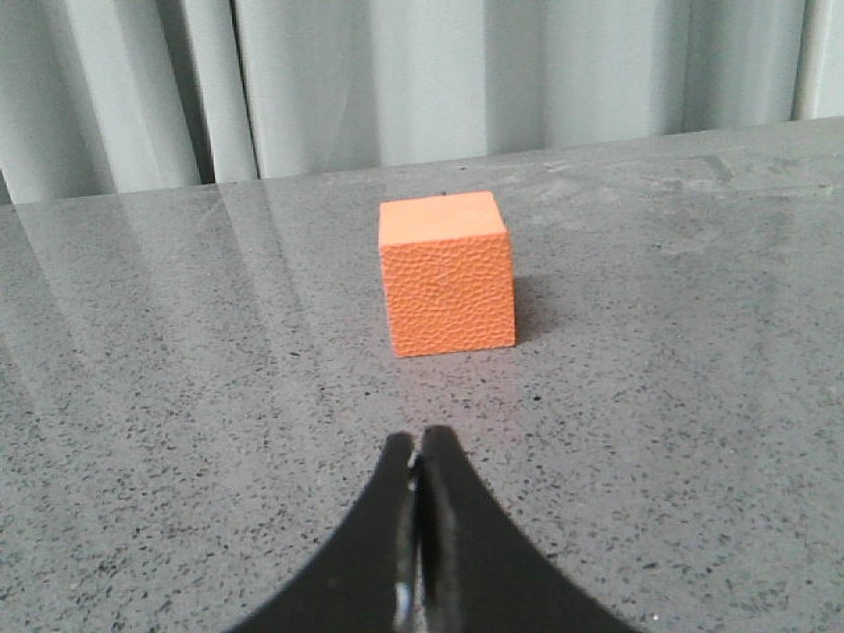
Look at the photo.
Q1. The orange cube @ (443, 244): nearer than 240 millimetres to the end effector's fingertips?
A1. Yes.

